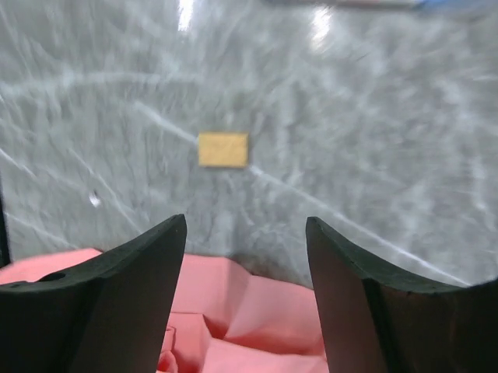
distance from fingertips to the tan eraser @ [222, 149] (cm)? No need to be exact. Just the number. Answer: 7
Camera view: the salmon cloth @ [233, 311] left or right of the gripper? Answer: left
